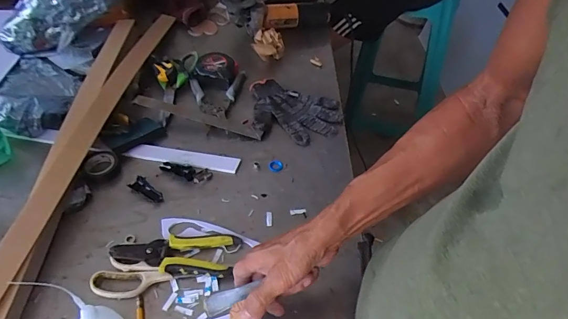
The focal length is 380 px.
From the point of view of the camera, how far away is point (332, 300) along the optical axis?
1.700 ft

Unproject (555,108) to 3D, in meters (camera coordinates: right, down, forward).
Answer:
(0.156, -0.030, 0.222)

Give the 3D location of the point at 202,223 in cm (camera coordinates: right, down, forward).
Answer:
(-12.1, 9.6, 57.4)

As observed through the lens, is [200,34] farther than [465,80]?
No

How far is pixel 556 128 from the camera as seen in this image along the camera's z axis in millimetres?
218

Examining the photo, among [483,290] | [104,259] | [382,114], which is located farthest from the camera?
[382,114]

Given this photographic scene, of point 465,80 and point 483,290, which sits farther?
point 465,80

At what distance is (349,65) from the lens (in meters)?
1.460

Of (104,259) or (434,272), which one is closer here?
(434,272)

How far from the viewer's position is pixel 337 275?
53.4cm

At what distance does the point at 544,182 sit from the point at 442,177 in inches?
7.67

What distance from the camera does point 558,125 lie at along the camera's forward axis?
21.7 cm

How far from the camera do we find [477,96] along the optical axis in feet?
1.315

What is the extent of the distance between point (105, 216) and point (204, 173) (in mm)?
163

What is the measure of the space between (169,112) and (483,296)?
61.6 cm

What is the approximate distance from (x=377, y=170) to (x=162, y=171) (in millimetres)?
375

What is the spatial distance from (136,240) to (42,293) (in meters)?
0.127

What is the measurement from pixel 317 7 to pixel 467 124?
0.702m

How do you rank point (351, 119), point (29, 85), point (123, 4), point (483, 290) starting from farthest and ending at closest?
point (351, 119), point (123, 4), point (29, 85), point (483, 290)

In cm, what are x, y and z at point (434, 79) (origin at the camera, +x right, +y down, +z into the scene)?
(58.3, -30.9, 148.5)

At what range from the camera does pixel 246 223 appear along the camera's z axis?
1.902 ft

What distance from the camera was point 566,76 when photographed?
8.49 inches

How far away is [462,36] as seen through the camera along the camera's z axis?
1742mm
